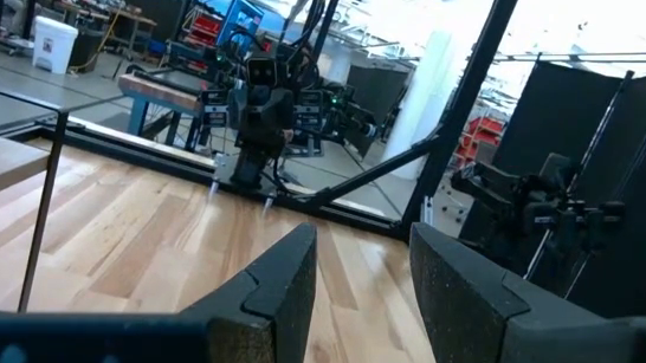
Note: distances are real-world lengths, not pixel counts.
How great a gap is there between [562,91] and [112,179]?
2.60 meters

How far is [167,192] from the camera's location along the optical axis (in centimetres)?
65.1

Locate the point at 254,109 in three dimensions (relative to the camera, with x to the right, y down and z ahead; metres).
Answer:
(-0.105, -0.112, 0.596)

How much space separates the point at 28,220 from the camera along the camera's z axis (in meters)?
0.44

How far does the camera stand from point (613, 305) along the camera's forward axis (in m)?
1.89

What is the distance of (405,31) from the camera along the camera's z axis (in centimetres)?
472.4

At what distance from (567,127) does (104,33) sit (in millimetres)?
5198

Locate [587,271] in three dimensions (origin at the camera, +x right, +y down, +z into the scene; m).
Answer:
(1.368, 0.465, 1.935)

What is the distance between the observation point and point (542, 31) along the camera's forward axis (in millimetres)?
3716

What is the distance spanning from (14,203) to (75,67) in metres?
5.47

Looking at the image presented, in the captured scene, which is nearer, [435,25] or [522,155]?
[522,155]

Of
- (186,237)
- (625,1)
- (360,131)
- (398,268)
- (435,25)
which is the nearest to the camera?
(186,237)

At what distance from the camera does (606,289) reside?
1.90 metres

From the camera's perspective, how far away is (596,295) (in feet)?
6.29

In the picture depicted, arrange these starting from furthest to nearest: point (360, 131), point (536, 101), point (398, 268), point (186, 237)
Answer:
point (536, 101), point (360, 131), point (398, 268), point (186, 237)

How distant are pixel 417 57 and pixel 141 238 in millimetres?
4823

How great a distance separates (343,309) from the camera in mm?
498

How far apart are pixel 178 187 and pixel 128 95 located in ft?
4.02

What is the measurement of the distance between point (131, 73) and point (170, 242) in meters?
1.60

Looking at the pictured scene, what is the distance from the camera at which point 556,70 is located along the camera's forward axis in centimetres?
237.8

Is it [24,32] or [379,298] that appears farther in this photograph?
[24,32]

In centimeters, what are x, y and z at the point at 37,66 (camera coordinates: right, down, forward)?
(-346.2, -139.3, 467.1)

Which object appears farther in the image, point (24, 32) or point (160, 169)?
point (24, 32)
